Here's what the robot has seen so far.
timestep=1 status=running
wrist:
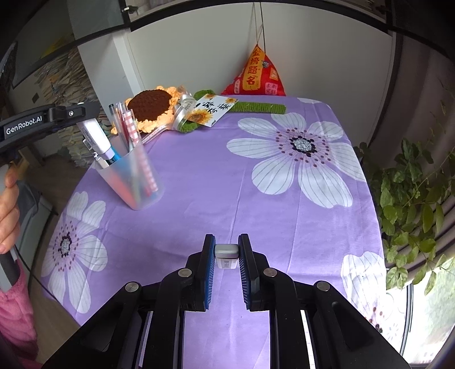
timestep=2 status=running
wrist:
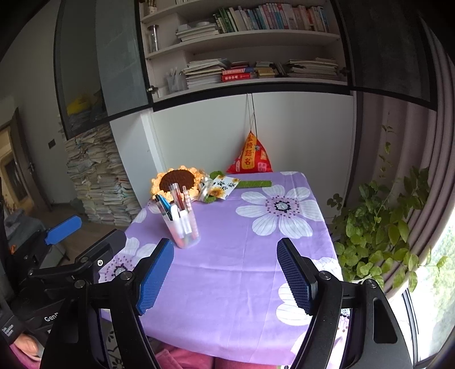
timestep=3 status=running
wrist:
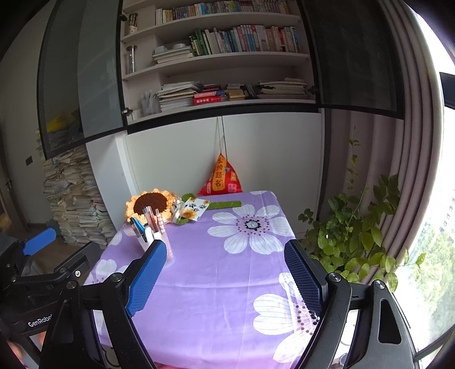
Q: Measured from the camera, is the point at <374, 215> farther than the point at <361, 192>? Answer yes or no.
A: No
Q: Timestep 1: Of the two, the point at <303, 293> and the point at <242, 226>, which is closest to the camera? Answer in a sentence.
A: It looks like the point at <303, 293> is nearer.
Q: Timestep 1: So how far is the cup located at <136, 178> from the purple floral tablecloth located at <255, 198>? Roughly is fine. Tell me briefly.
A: roughly 157 mm
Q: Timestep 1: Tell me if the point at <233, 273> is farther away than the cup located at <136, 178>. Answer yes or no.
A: No
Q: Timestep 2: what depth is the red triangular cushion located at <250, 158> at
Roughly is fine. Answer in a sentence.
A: The depth is 713 mm.
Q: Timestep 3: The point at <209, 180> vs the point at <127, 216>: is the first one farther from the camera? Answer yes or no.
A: Yes
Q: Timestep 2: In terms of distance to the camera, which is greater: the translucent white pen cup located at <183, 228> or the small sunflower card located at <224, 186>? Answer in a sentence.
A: The small sunflower card is deeper.
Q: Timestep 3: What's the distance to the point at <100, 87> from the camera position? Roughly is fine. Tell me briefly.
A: Looks like 609 mm.
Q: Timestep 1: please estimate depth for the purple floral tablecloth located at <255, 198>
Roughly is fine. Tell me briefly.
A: 228 mm from the camera.
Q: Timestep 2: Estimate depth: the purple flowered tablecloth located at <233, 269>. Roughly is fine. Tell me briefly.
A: 339 mm from the camera.
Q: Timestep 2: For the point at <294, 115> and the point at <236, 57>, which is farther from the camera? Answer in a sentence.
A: The point at <236, 57> is deeper.
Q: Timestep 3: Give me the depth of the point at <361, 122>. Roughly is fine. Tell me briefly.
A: 533 mm from the camera.
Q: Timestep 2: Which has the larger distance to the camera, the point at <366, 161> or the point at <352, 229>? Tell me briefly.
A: The point at <366, 161>, I'd say.
